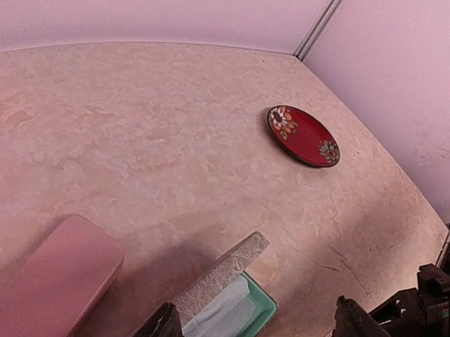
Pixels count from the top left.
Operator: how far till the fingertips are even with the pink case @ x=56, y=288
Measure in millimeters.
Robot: Estimated 54 mm.
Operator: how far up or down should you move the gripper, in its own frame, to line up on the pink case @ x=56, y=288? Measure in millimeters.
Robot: It's 70 mm down.
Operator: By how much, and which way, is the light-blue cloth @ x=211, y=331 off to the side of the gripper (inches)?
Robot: 1.7 in left.
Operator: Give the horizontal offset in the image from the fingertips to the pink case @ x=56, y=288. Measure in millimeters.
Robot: My estimate is 161 mm left.
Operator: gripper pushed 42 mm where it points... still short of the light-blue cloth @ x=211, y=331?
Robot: yes
